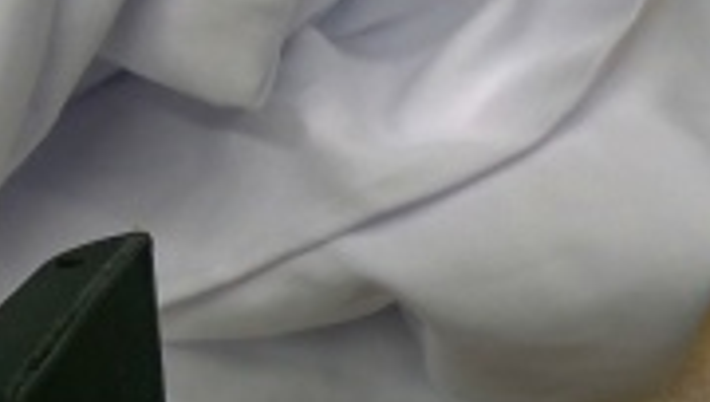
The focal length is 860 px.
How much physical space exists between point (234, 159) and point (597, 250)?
5.5cm

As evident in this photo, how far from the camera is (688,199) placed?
0.097m

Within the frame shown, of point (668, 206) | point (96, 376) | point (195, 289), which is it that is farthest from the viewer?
point (195, 289)

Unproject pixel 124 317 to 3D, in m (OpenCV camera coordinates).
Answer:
(-0.022, 0.011, 0.082)

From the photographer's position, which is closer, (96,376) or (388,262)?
(96,376)

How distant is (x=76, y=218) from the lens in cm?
12.6

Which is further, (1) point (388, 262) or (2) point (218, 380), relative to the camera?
(2) point (218, 380)

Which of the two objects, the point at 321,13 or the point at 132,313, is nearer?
the point at 132,313

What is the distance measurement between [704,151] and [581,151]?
1.5 centimetres

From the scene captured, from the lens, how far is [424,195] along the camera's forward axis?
108mm

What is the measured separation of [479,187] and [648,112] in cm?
2.3

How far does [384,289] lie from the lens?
0.354 ft

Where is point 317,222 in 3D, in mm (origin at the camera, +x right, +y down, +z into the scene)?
(-5, 3, 113)

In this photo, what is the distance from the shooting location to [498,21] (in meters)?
0.122

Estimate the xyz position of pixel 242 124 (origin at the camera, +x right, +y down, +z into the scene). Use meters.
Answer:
(-0.016, -0.011, 0.127)

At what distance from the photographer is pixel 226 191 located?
0.410 ft

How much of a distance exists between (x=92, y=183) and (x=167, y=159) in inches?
0.46

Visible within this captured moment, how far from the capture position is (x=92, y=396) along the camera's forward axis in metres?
0.075

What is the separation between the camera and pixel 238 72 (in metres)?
0.114

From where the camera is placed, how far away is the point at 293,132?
0.395 feet

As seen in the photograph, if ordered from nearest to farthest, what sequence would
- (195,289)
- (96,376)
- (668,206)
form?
(96,376) → (668,206) → (195,289)
